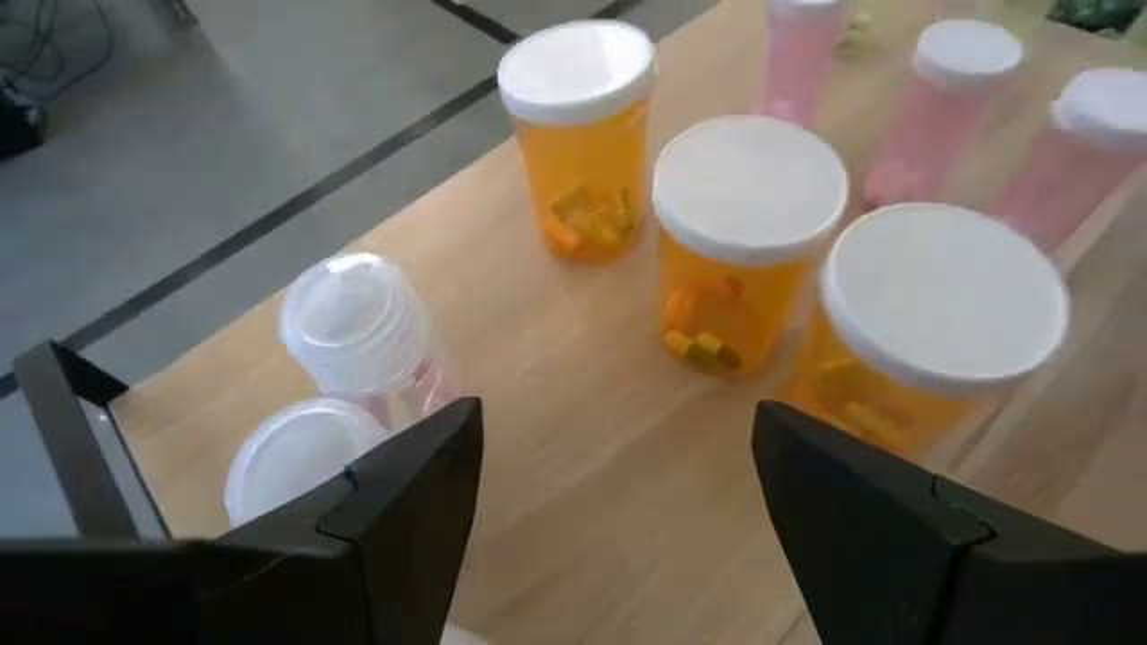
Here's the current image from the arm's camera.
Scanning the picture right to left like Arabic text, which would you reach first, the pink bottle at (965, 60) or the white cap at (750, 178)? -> the pink bottle
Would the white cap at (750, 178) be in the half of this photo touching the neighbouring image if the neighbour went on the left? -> no
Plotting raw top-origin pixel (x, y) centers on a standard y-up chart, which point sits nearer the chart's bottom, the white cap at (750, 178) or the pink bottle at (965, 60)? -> the pink bottle
